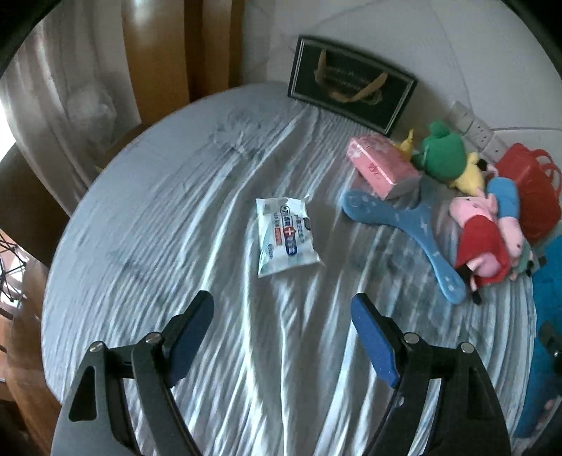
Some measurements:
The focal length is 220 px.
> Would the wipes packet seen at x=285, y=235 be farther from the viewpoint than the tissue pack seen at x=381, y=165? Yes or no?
no
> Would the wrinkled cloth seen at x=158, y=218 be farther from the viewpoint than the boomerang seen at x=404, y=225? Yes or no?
no
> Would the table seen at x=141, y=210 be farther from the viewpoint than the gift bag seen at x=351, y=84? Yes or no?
no
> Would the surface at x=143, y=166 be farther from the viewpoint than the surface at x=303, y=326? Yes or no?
yes
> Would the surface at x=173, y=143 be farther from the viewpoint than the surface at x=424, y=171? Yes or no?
no
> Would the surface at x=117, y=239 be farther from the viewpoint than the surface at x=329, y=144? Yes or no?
no
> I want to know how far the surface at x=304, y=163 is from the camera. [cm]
33.5
